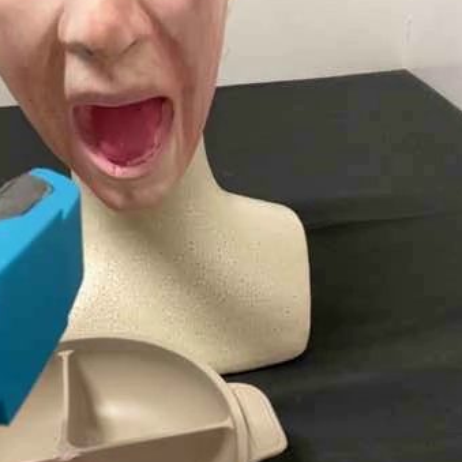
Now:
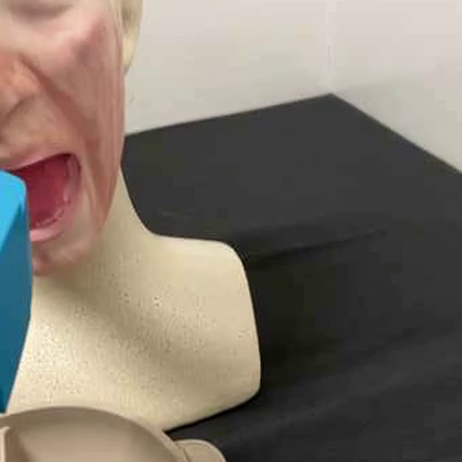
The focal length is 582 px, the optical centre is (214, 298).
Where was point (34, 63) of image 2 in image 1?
[150, 6]
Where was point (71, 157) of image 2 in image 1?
[167, 102]
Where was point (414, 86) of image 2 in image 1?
out of view
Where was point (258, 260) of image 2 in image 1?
[318, 228]
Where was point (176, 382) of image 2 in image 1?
[228, 331]
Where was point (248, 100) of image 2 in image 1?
[320, 68]
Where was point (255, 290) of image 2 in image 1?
[310, 257]
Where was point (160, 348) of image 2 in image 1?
[217, 297]
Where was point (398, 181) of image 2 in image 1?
out of view
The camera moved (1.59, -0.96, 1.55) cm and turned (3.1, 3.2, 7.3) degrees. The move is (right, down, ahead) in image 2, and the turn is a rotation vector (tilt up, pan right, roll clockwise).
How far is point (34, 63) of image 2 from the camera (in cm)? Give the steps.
In image 1: (150, 6)
Lens distortion: small
With the camera's turn undone = (150, 6) rotated by (-3.1, -3.2, -7.3) degrees = (85, 54)
Parallax in x = 85 - 34 = 51 px
Pixels from centre = 85 - 214 = -129 px
Depth = (focal length × move right - pixels from centre × move ahead) / parallax = (582 × 1.59 - (-129) × 1.55) / 51 = (925.38 - (-199.95)) / 51 = 1125.33 / 51 = 22.1 cm
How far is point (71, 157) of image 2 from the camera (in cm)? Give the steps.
In image 1: (167, 102)
Lens distortion: small
With the camera's turn undone = (167, 102) rotated by (-3.1, -3.2, -7.3) degrees = (113, 145)
Parallax in x = 113 - 71 = 42 px
Pixels from centre = 113 - 214 = -101 px
Depth = (focal length × move right - pixels from centre × move ahead) / parallax = (582 × 1.59 - (-101) × 1.55) / 42 = (925.38 - (-156.55)) / 42 = 1081.93 / 42 = 25.8 cm
